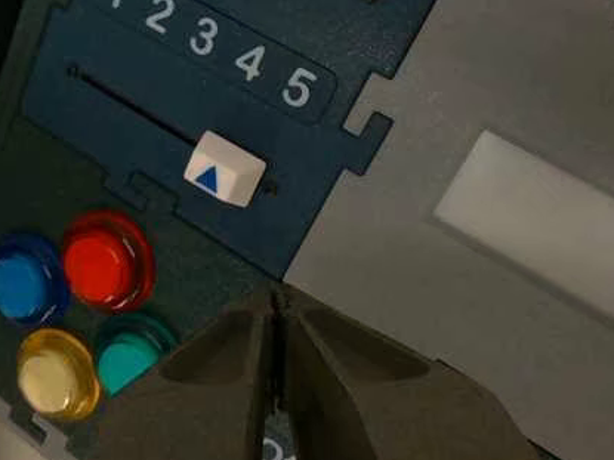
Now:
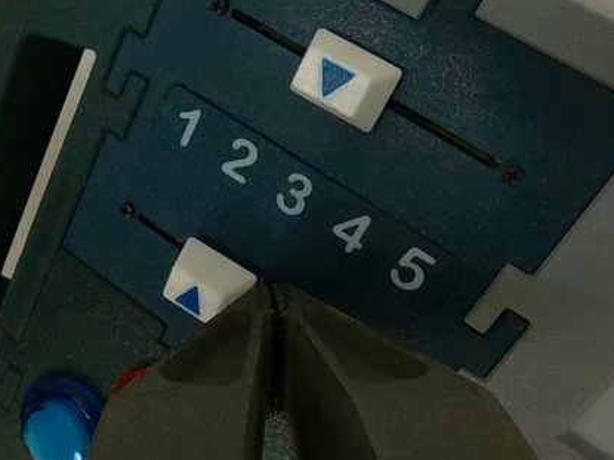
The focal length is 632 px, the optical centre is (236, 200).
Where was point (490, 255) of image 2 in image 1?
[358, 66]
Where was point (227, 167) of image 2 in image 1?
[150, 21]
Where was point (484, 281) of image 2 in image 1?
[355, 90]
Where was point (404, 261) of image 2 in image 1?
[293, 81]
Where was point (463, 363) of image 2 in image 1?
[346, 164]
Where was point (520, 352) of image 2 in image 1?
[388, 148]
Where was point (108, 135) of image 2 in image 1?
[55, 7]
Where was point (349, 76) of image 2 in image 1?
out of view
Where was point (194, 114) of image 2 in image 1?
out of view
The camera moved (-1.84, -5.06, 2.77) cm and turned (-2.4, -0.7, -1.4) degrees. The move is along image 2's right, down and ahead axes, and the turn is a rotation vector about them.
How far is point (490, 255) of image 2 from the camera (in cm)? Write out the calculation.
In image 1: (358, 66)
Lens distortion: small
With the camera's turn undone = (358, 66) rotated by (2.4, 0.7, 1.4) degrees = (371, 41)
Shift in y = 41 − 255 = -214 px
Pixels from centre = 41 − 200 = -159 px
Depth = (focal length × move down − pixels from centre × move ahead) ÷ shift = (632 × (-5.06) − (-159) × 2.77) ÷ (-214) = (-3197.92 − (-440.43)) ÷ (-214) = -2757.49 ÷ (-214) = 12.9 cm
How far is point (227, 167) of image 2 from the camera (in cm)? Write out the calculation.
In image 1: (150, 21)
Lens distortion: small
With the camera's turn undone = (150, 21) rotated by (2.4, 0.7, 1.4) degrees = (162, -10)
Shift in y = -10 − 167 = -177 px
Pixels from centre = -10 − 200 = -210 px
Depth = (focal length × move down − pixels from centre × move ahead) ÷ shift = (632 × (-5.06) − (-210) × 2.77) ÷ (-177) = (-3197.92 − (-581.7)) ÷ (-177) = -2616.22 ÷ (-177) = 14.8 cm
